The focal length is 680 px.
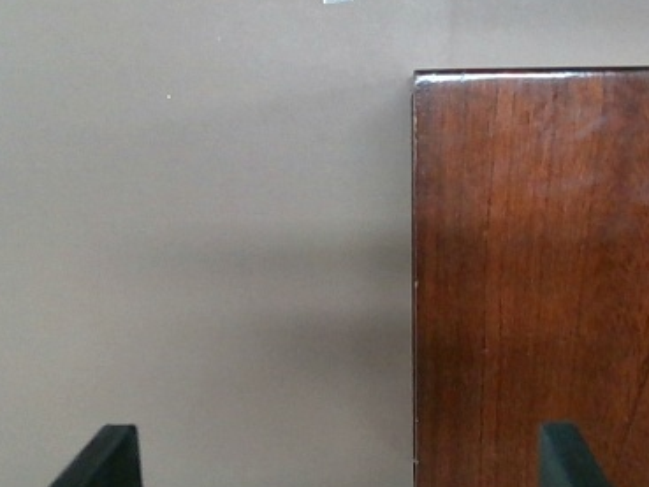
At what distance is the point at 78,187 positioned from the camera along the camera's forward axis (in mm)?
599

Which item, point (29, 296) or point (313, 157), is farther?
point (29, 296)

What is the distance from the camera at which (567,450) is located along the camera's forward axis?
13.3 centimetres

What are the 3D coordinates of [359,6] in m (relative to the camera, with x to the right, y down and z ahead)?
(0.029, -0.192, 0.541)

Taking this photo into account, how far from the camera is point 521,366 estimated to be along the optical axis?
0.370 m

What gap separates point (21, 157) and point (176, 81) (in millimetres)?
154

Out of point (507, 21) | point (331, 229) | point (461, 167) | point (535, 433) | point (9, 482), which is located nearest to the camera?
point (461, 167)

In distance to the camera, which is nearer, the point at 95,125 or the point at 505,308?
the point at 505,308

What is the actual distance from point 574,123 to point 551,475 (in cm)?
24.2

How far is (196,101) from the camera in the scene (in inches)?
22.50

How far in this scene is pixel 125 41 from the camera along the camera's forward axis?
567 millimetres

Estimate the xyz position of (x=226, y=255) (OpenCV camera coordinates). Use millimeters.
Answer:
(-85, 10, 597)

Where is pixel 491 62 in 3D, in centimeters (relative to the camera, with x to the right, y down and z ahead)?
(13.5, -14.7, 53.9)

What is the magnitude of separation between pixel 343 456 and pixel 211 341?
0.516 ft

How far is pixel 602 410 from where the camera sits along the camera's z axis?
0.371 metres

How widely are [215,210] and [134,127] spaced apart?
0.098m

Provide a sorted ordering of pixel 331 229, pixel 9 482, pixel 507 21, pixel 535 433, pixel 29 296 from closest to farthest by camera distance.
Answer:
1. pixel 535 433
2. pixel 507 21
3. pixel 331 229
4. pixel 29 296
5. pixel 9 482

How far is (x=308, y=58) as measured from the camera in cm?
55.4

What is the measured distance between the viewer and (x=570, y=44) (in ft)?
1.734

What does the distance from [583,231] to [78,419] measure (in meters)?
0.496

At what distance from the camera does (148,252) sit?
23.79 inches

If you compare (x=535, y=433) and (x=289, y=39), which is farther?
(x=289, y=39)

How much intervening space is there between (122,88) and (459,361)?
14.67 inches
